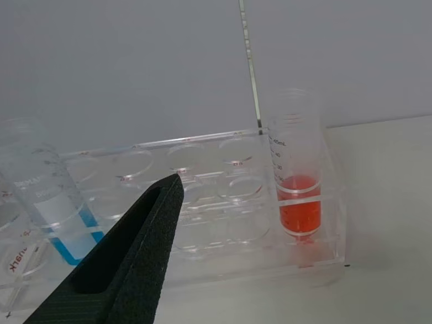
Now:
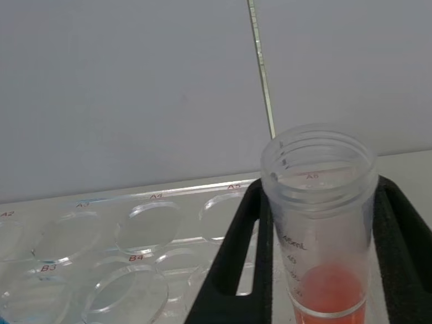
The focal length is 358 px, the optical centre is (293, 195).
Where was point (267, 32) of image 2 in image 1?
[253, 35]
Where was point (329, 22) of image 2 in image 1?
[296, 28]
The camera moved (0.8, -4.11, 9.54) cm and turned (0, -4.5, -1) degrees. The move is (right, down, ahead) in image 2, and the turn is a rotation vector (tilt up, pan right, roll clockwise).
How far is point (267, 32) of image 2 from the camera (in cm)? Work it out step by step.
Match in image 1: (253, 35)
Lens distortion: small
Corrected for the turn = (253, 35) rotated by (0, 4.5, 1) degrees = (284, 35)
Disparity in x = 284 - 267 = 17 px
Pixels from centre = 284 - 293 = -9 px
Depth = (focal length · move right - pixels from centre · move ahead) / disparity = (358 · 0.8 - (-9) · 9.54) / 17 = (286.4 - (-85.86)) / 17 = 372.26 / 17 = 21.9 cm
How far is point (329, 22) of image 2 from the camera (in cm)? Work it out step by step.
Match in image 1: (296, 28)
Lens distortion: small
Corrected for the turn = (296, 28) rotated by (0, 4.5, 1) degrees = (327, 28)
Disparity in y = 28 - 22 = 6 px, too small to triangulate
Estimated depth ≈ 22.4 cm
